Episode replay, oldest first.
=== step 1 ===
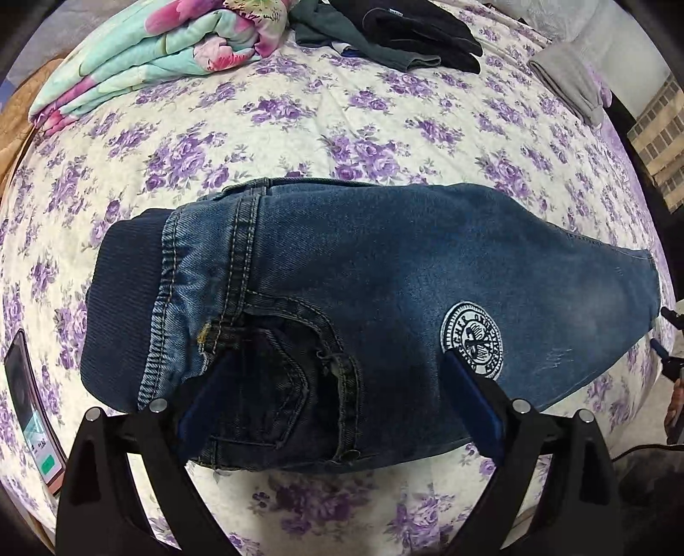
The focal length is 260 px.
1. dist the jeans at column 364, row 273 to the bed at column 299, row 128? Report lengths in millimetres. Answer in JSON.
{"answer_mm": 145}
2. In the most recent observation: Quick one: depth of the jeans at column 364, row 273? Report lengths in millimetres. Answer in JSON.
{"answer_mm": 124}
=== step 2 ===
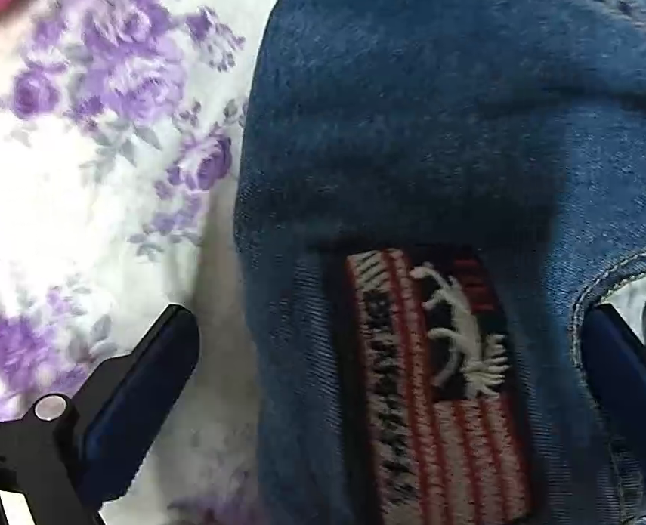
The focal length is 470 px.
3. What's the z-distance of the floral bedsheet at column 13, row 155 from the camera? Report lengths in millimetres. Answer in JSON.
{"answer_mm": 123}
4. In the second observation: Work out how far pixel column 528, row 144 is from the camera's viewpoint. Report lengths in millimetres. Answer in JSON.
{"answer_mm": 89}
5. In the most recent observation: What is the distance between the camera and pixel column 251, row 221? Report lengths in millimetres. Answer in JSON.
{"answer_mm": 104}
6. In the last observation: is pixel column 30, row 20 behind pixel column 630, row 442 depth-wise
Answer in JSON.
{"answer": true}
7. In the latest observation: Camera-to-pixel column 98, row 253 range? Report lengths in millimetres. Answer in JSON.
{"answer_mm": 130}
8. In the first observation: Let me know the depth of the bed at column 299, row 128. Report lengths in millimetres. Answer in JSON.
{"answer_mm": 188}
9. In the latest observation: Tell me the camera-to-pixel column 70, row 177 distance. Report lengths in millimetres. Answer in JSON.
{"answer_mm": 128}
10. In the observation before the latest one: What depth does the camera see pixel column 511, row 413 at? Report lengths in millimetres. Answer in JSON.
{"answer_mm": 63}
